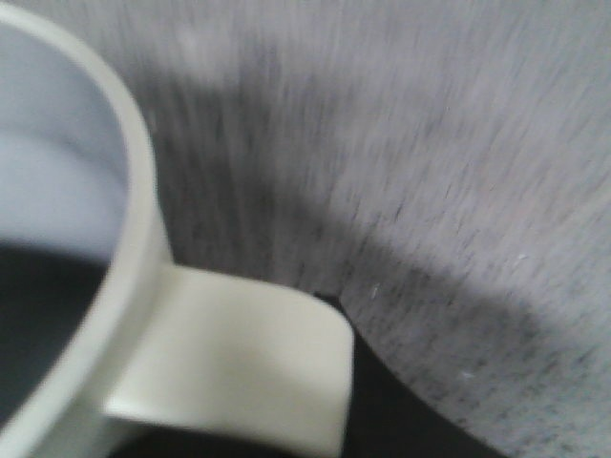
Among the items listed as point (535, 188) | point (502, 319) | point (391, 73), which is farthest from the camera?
point (391, 73)

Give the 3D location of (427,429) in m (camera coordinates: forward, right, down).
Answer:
(0.062, 0.016, 0.028)

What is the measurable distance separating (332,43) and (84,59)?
13.5 centimetres

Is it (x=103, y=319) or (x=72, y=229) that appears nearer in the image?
(x=103, y=319)

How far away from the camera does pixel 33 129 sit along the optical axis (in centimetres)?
10.5

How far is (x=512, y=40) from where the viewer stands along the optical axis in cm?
20.3

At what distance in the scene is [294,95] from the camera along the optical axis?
187mm

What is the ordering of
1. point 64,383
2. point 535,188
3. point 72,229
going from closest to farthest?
point 64,383 → point 72,229 → point 535,188

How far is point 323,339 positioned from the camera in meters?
0.069

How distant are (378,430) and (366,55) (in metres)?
0.166

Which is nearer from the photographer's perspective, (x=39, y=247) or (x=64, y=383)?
(x=64, y=383)

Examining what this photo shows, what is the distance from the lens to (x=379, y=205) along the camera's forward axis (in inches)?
6.61

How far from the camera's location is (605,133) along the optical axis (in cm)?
18.5

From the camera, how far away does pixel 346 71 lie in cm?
19.3

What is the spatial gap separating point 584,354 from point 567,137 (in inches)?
3.24

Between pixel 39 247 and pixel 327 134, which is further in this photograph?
pixel 327 134

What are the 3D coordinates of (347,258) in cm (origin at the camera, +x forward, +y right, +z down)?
(16.0, 1.6, 1.4)

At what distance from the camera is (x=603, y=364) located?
5.83 inches

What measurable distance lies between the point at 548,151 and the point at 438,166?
43 millimetres

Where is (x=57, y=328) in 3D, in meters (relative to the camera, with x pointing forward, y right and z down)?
(0.117, -0.060, 0.027)

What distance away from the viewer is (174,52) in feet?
0.630

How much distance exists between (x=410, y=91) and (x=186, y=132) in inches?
3.55

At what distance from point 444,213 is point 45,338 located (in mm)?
129
